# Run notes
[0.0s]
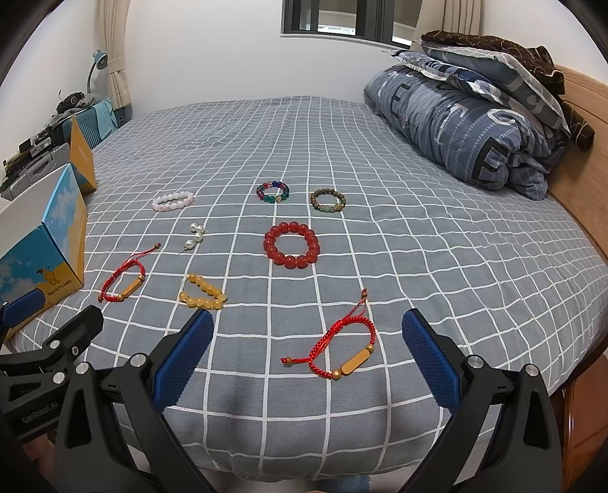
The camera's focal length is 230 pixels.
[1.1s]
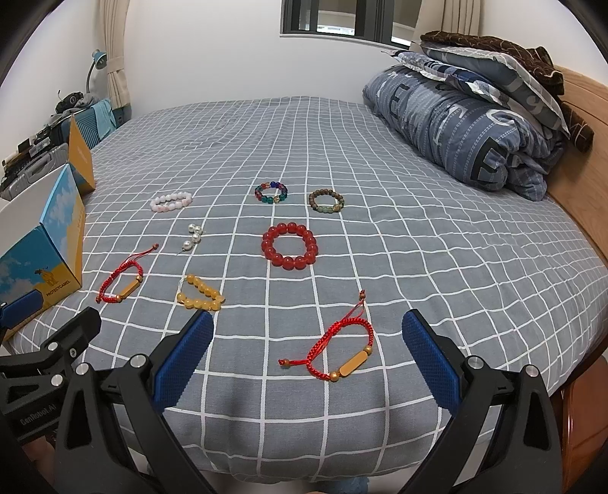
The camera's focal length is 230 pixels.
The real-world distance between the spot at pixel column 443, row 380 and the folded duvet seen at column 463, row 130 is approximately 23.9 inches.
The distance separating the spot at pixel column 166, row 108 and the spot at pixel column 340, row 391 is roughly 60.4 inches.
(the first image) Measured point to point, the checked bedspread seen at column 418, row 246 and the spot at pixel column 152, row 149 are 34.4 inches apart.
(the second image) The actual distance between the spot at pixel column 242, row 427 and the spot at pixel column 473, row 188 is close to 25.5 inches.
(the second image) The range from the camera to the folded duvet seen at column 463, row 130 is 17.2 inches.
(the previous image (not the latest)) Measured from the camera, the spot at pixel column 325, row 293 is 9.3 inches away.
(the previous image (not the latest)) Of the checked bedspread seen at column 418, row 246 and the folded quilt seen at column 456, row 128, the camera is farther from the folded quilt.
